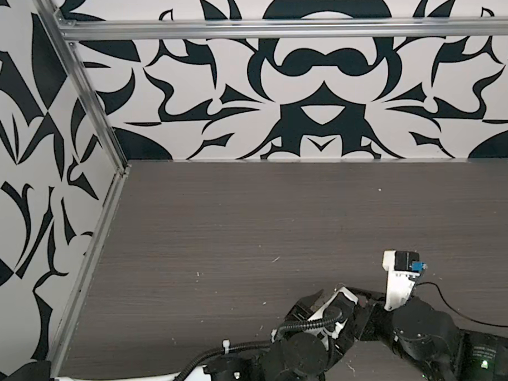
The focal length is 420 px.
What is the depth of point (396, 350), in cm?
59.9
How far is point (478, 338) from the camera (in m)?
0.553
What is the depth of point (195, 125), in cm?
117.1
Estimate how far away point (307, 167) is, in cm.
123.9
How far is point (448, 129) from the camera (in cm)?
119.8
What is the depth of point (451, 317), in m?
0.514
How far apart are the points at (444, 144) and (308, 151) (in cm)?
40.2
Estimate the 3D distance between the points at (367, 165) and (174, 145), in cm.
57.4
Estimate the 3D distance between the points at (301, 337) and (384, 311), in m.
0.150
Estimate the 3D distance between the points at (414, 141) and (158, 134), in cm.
74.0
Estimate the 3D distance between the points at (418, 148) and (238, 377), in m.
0.909
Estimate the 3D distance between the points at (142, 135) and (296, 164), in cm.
45.3
